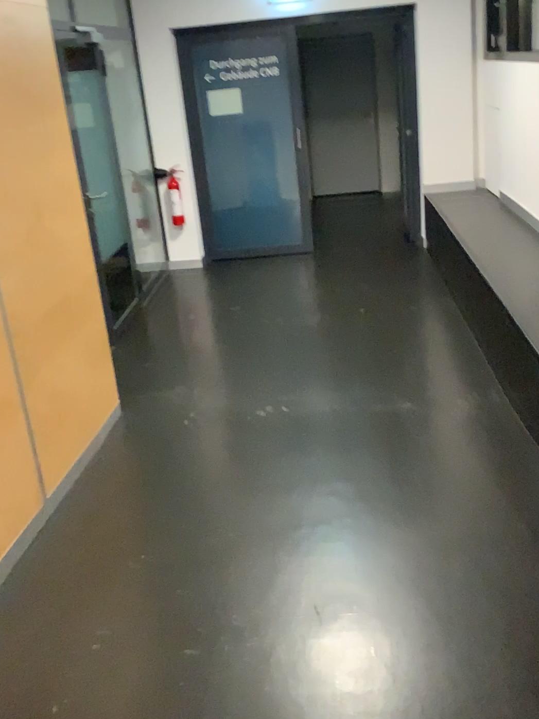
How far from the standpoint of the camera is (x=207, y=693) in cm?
219

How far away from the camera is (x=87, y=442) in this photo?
394 cm

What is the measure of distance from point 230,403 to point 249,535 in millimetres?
1412

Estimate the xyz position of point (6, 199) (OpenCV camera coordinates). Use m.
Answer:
(-1.00, -0.61, 3.12)

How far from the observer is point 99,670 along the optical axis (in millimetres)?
2333

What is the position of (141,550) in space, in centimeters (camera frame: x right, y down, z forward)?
(-46, 69, 301)

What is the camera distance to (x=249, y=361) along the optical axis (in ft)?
16.4

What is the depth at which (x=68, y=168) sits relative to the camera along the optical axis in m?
3.92

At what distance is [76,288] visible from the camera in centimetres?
391

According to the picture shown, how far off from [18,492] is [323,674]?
138 centimetres

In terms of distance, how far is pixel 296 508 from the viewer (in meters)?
3.20

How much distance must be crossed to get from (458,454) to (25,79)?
2.40 m

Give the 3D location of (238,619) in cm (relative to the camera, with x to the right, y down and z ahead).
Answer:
(-9, 79, 251)

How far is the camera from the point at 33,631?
8.33ft

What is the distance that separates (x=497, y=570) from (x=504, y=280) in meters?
2.26

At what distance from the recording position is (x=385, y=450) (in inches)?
143
